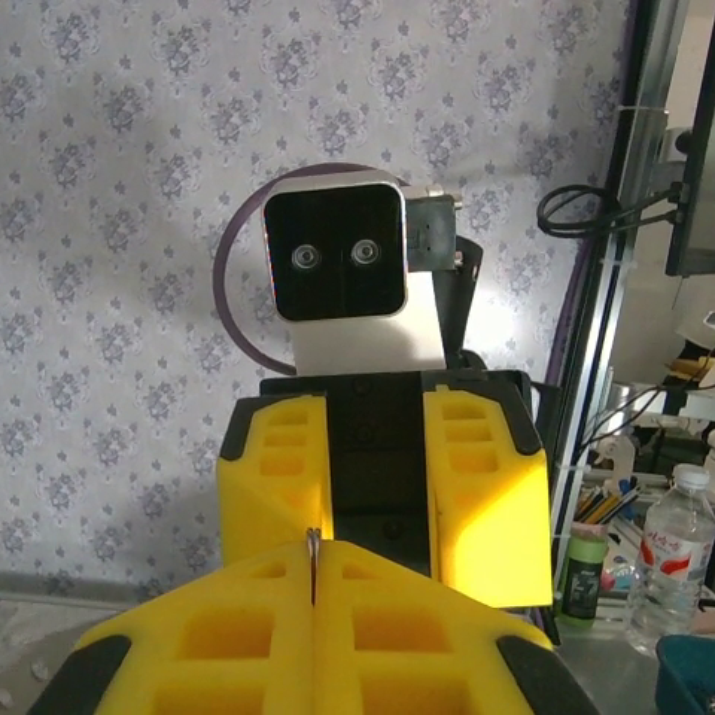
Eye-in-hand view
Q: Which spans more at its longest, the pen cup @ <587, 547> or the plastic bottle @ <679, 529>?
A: The plastic bottle
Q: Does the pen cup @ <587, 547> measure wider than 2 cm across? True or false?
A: True
